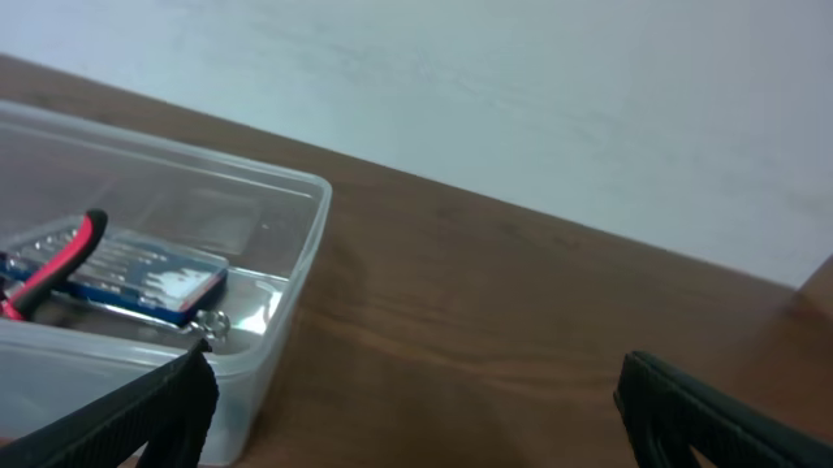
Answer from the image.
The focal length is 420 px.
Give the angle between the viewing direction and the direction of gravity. 59°
